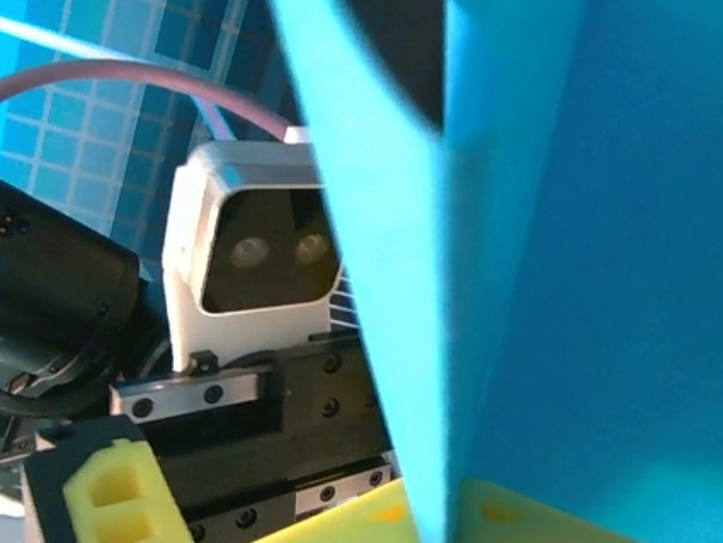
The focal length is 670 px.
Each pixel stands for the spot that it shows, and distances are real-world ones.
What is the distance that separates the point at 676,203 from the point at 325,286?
0.100 m

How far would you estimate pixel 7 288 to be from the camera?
22.1 centimetres

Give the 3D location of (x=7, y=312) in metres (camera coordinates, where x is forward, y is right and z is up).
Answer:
(0.223, -0.111, -0.013)

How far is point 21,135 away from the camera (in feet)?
2.081

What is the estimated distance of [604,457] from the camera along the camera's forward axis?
0.160 meters

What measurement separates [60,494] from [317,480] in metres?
0.093

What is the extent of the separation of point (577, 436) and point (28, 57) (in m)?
0.624

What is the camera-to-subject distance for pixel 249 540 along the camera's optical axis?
0.207m

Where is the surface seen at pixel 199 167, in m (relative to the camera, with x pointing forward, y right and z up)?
(0.170, -0.040, 0.026)

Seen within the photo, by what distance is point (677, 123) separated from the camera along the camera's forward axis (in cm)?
16.0

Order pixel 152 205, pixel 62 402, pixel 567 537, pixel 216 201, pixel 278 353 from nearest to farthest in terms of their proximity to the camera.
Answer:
pixel 567 537 → pixel 216 201 → pixel 278 353 → pixel 62 402 → pixel 152 205

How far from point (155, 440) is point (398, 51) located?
58.4 cm

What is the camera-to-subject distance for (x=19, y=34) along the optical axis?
0.616 meters

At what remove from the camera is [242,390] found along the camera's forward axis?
202 mm

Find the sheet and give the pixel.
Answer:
(705,276)

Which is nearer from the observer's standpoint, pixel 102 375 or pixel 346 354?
pixel 346 354

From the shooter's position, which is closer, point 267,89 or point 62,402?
point 62,402

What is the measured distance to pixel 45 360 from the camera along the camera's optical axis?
0.237 metres
